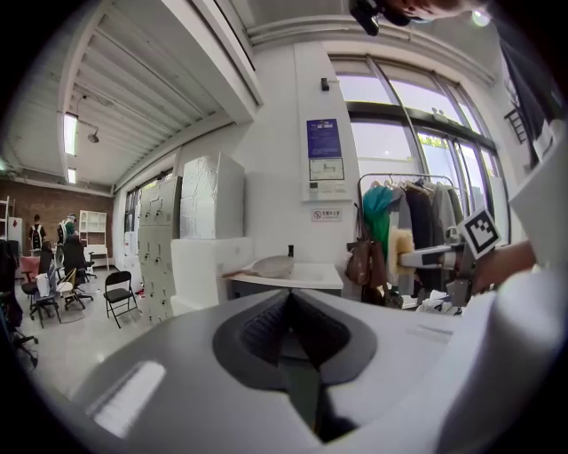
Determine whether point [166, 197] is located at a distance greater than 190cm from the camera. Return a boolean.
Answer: false
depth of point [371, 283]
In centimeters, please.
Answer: roughly 69.7cm
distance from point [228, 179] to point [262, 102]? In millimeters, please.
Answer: roughly 1197mm
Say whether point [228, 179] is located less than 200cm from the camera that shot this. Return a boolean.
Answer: true
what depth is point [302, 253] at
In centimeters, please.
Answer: roughly 115.2cm
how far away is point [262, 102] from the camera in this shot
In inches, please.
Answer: roughly 50.7in
